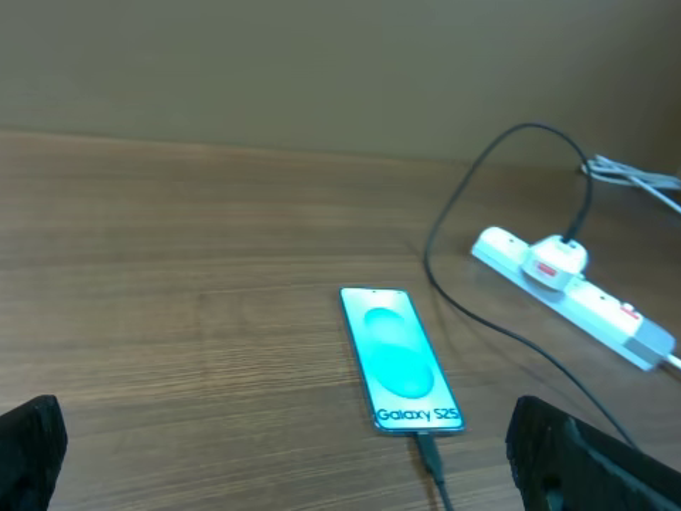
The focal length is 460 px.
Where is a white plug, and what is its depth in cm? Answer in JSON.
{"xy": [554, 264], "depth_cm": 46.1}
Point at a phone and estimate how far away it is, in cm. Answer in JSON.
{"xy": [409, 391], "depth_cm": 35.3}
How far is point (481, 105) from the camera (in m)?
0.699
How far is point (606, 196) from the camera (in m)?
0.774
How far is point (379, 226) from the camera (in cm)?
54.7
